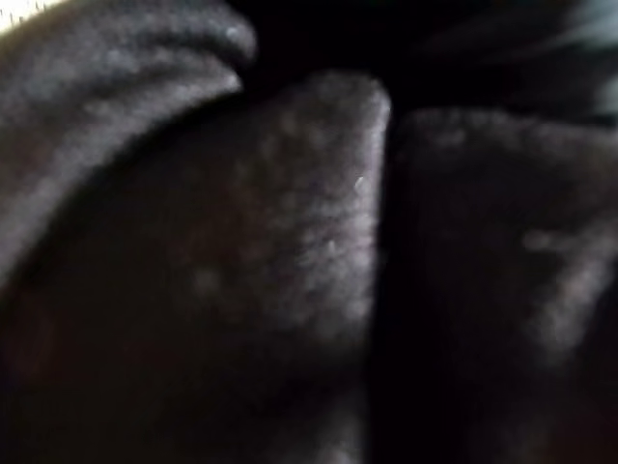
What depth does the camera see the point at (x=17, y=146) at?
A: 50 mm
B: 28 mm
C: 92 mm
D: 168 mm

A: 50 mm

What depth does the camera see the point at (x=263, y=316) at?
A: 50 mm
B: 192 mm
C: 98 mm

A: 50 mm

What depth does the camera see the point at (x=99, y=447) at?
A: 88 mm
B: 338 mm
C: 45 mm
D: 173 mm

C: 45 mm

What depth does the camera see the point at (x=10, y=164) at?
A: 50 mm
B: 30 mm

A: 50 mm

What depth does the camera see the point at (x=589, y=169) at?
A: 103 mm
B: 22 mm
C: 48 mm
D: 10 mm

C: 48 mm

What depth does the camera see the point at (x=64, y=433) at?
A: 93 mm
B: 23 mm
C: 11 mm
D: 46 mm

D: 46 mm

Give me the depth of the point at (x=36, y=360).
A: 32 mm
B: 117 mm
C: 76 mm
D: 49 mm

D: 49 mm

